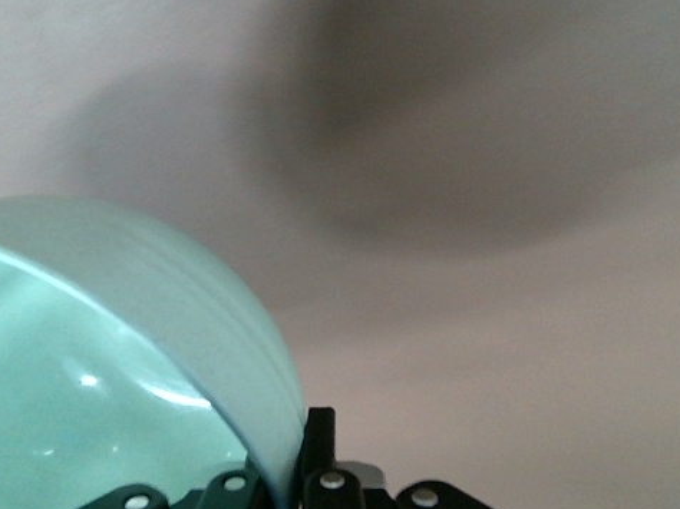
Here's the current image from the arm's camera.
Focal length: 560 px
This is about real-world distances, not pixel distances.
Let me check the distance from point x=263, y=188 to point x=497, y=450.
Between point x=263, y=188 and point x=497, y=450, the distance is 22.0cm.

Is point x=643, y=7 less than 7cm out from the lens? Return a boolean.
false

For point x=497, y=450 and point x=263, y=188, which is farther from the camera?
Of point x=497, y=450 and point x=263, y=188, the more distant from the viewpoint is point x=497, y=450.

